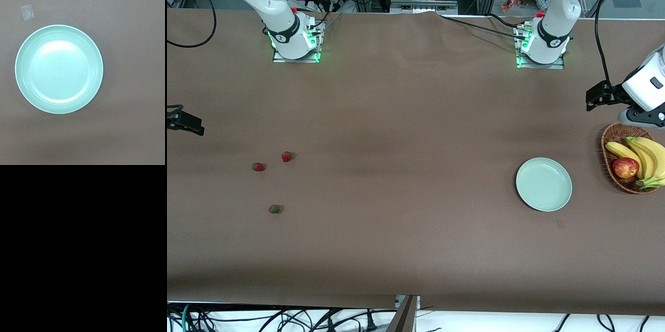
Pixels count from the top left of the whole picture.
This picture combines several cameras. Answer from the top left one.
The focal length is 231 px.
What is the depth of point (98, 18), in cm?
51.0
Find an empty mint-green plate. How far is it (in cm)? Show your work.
Location: (59, 69)
Opposite edges: (15, 64), (103, 75)
Size in pixels = sqrt((103 - 15)**2 + (75 - 64)**2) = 89 px
Physical size ~ 19.9 cm
Distance = focal length * physical size / size in pixels = 231 * 19.9 / 89 = 51.7 cm
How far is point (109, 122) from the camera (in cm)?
56.7
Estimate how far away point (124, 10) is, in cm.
50.6
